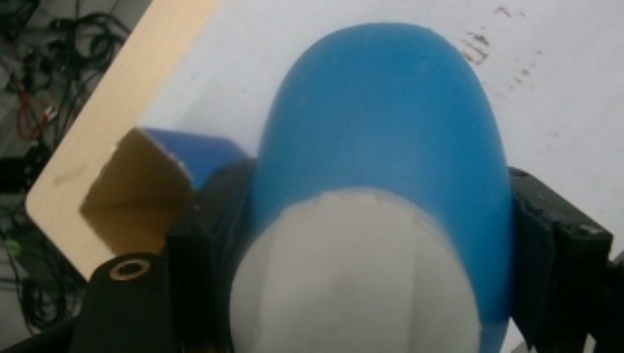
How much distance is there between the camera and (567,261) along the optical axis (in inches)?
2.70

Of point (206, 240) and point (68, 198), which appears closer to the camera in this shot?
point (206, 240)

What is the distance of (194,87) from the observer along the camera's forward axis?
51.0 cm

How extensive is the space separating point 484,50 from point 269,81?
23.3cm

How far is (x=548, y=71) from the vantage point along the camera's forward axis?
1.308 feet

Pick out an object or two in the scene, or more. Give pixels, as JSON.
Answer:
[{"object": "blue bottle", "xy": [386, 167]}]

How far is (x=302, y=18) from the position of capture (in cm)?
46.6

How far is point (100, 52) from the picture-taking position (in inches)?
53.06

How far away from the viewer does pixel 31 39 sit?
141.5 centimetres

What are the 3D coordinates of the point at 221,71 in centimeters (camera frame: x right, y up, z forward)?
(-10.7, 12.4, 49.8)

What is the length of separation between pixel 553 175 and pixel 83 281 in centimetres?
143.2

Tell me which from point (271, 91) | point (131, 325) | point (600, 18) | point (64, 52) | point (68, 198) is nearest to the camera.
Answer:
point (131, 325)

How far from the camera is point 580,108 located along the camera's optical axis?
1.287 ft

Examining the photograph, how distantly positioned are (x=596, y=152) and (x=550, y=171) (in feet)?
0.146

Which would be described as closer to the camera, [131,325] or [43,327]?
[131,325]

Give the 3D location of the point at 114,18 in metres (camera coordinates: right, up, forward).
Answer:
(-0.624, 0.501, 1.330)

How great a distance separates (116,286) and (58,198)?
24.97 inches

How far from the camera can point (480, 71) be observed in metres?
0.416
